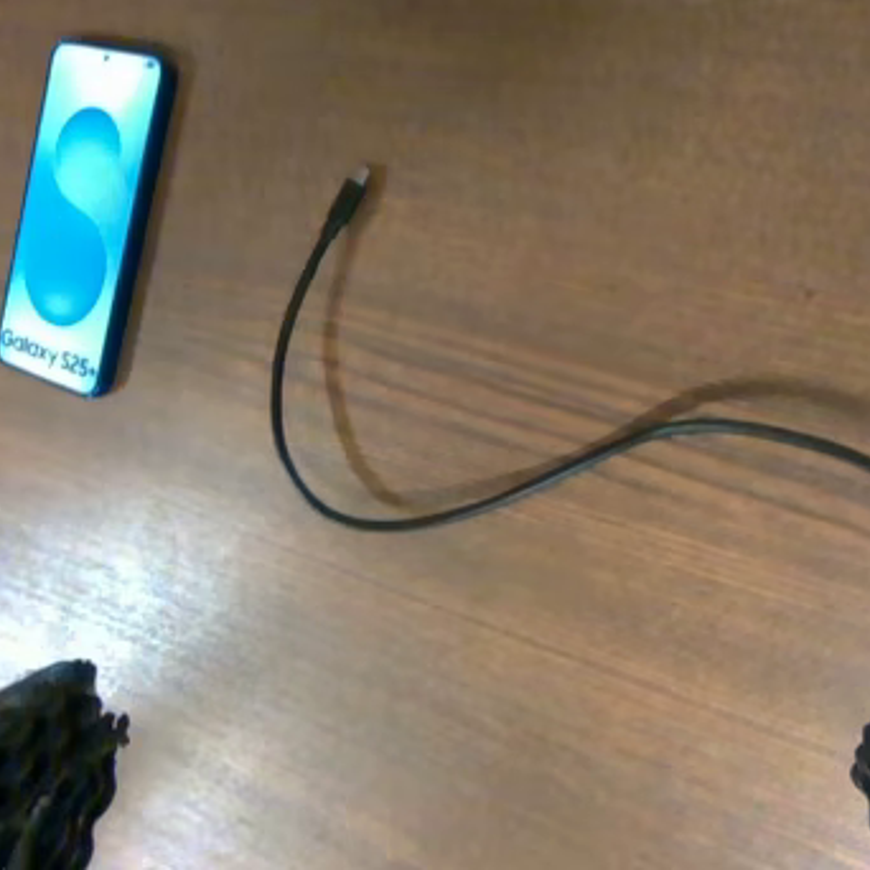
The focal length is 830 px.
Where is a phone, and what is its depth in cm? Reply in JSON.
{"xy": [110, 82], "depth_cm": 37.8}
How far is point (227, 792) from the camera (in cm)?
36.4
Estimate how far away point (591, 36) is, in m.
0.300
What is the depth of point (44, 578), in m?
0.406
